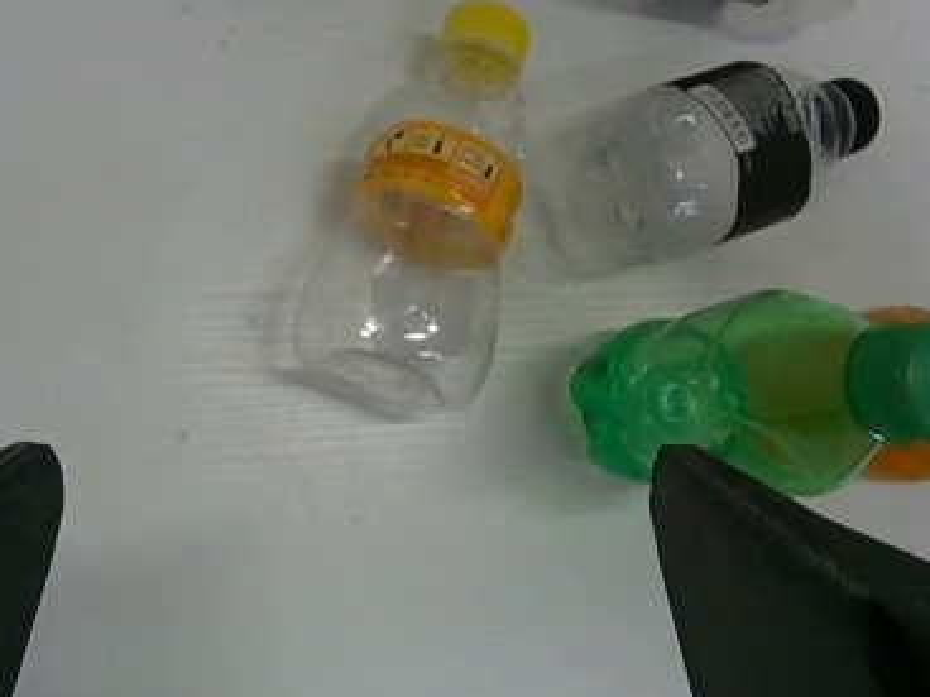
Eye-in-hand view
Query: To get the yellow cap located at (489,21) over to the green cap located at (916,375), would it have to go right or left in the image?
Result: Right.
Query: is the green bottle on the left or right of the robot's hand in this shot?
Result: Right.
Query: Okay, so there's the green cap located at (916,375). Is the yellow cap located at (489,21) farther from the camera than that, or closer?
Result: Farther.
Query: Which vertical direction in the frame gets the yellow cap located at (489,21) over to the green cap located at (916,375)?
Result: Down.
